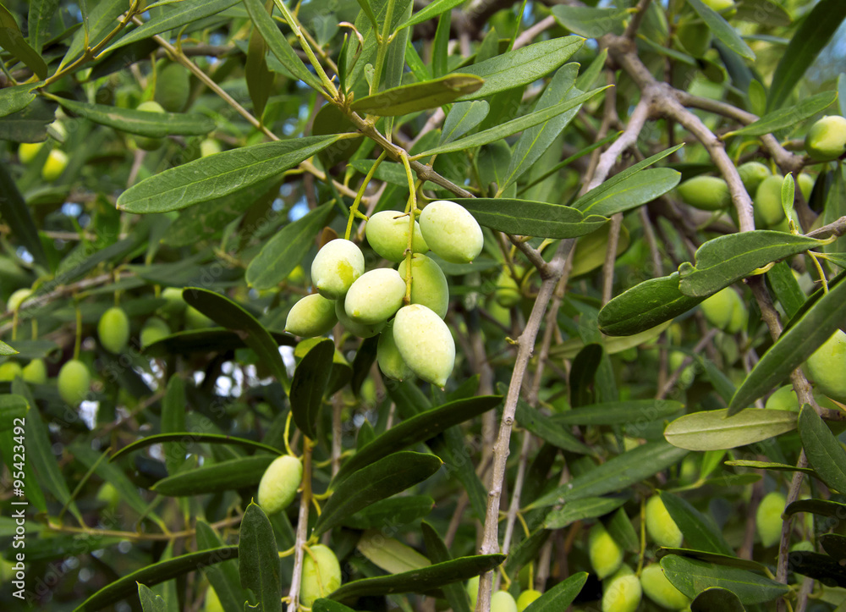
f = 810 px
The olive cluster seen at (390, 289) has a width of 54 mm.
Edge to edge, the unripe olive seen at (425, 343) spans 14 mm.
The estimated width of the green olive seen at (280, 484) is 13 mm.
The length of the narrow green leaf seen at (218, 175) is about 62 mm.
The range from the camera to the narrow green leaf seen at (218, 175) is 220 mm.
